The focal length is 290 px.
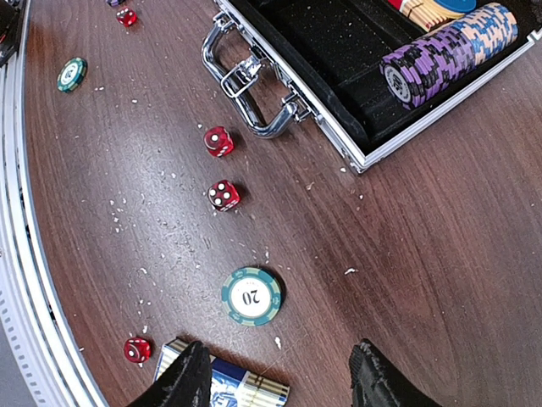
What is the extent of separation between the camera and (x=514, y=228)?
0.165m

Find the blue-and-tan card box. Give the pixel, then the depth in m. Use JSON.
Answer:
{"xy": [224, 384], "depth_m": 0.160}

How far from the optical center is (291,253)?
0.610 ft

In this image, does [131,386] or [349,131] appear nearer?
[349,131]

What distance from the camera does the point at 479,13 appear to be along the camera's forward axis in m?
0.145

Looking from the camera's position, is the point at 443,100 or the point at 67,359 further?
the point at 67,359

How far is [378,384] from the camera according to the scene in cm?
6.4

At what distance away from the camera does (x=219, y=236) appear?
0.194 m

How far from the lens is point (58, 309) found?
0.675 ft

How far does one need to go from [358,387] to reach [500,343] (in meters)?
0.170

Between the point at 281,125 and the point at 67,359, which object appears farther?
the point at 67,359

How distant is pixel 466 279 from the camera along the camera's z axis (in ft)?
0.547

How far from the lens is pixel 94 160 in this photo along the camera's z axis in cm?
21.7

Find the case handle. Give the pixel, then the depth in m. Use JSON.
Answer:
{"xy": [246, 85], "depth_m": 0.186}

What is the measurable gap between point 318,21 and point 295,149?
0.112 meters

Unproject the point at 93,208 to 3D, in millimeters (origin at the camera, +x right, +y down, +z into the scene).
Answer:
(-154, 5, 211)

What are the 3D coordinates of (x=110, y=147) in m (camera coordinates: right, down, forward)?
(-0.141, -0.046, 0.216)

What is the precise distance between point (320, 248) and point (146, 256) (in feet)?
0.420

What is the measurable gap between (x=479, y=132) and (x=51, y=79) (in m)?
0.433
